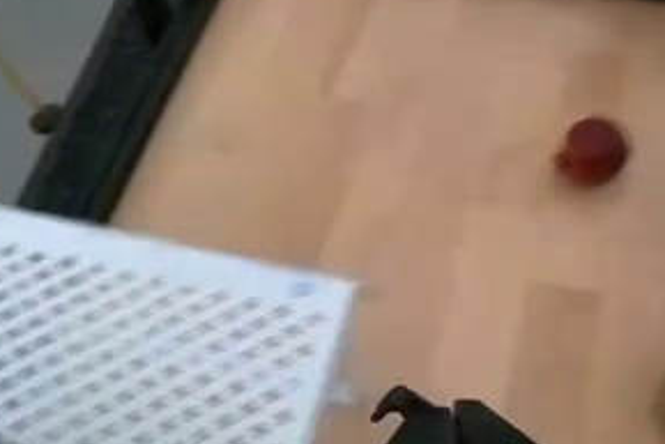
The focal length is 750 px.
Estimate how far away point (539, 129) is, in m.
0.557
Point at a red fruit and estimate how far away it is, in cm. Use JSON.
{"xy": [592, 157], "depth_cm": 50.6}
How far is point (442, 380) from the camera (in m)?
0.470
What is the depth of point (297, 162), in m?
0.555
